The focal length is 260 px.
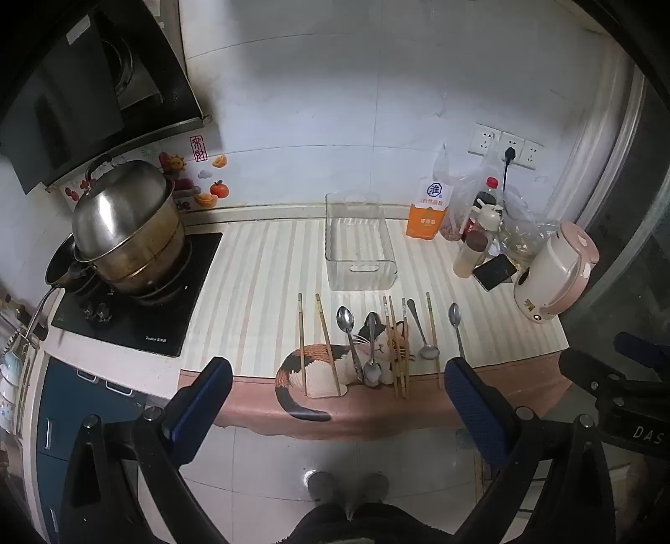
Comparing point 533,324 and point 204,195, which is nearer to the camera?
point 533,324

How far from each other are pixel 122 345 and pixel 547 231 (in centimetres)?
113.8

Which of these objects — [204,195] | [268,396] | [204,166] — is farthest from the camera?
[204,195]

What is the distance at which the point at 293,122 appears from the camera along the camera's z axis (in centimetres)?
51.9

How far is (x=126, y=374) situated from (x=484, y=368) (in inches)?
31.55

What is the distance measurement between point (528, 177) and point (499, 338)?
0.502 metres

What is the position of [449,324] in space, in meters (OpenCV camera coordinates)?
(0.250, 0.091, 0.526)

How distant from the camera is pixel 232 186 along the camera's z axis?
0.656m

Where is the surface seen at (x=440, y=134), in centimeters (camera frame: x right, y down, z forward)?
(26.0, -37.0, 52.8)

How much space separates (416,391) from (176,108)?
759mm

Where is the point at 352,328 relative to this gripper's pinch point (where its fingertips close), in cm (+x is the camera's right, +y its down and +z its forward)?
(3.4, 5.9, 39.2)

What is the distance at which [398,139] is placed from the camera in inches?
21.71

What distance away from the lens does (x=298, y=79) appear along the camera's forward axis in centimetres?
43.1

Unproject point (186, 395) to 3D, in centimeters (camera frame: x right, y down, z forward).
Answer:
(-5.6, 4.2, 7.8)

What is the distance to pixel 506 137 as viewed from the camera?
49.2cm

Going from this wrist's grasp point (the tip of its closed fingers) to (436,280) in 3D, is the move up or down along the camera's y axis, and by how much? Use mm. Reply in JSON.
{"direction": "up", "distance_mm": 41}

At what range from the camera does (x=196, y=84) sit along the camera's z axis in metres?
0.400

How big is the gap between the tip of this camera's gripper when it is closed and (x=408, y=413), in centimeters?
37.2

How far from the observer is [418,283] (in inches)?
23.42

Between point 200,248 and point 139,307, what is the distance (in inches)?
9.69

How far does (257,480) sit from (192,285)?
91.0 cm

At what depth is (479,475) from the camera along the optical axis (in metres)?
0.822

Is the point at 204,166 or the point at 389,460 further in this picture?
the point at 389,460

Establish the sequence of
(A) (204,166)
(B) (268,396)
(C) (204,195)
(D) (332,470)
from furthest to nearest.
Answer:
(D) (332,470)
(C) (204,195)
(A) (204,166)
(B) (268,396)

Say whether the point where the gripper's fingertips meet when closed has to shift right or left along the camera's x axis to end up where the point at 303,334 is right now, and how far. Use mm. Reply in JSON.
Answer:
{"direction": "left", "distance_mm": 66}

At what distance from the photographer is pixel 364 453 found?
37.35 inches

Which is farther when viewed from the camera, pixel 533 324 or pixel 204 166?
pixel 204 166
